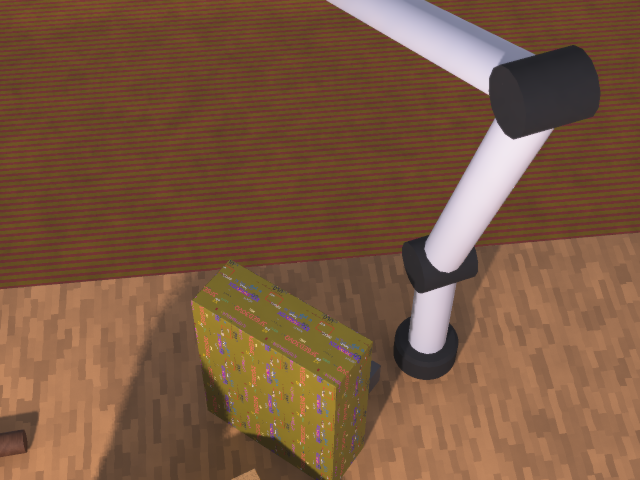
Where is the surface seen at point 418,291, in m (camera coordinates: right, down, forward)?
(0.099, 0.052, 1.056)

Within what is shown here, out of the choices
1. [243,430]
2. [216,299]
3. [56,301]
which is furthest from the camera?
[56,301]

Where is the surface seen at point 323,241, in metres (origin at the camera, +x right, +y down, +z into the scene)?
(0.008, 0.003, 2.384)

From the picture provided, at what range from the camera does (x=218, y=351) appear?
1.027 meters

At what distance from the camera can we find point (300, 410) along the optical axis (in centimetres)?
100.6

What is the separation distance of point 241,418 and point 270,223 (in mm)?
1327

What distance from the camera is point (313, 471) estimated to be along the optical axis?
1089mm

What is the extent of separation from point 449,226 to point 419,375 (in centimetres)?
27.4

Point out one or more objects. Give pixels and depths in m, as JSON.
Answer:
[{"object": "box", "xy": [283, 371], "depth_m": 0.971}]

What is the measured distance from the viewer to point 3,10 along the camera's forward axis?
9.419ft

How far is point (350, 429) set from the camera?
1041mm

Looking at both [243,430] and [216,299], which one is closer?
[216,299]

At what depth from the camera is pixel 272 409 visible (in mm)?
1044

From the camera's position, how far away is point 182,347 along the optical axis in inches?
47.32

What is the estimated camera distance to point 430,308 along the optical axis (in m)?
1.091

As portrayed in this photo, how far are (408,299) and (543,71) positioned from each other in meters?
0.557

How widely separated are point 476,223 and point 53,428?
0.525 metres
